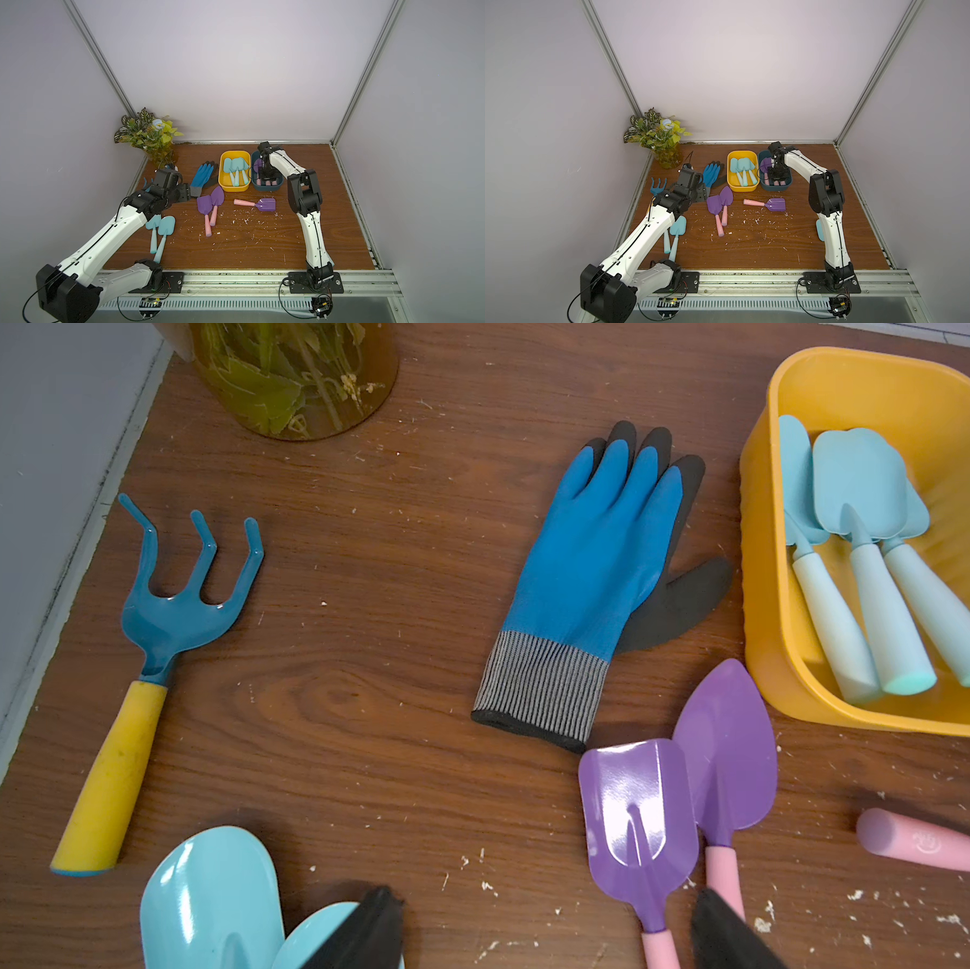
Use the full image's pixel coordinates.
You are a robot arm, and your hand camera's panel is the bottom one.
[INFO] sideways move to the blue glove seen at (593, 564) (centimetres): right 4
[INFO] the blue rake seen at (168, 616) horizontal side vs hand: left
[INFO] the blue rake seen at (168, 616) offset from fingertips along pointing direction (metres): 0.20
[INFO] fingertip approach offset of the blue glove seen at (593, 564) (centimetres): 23
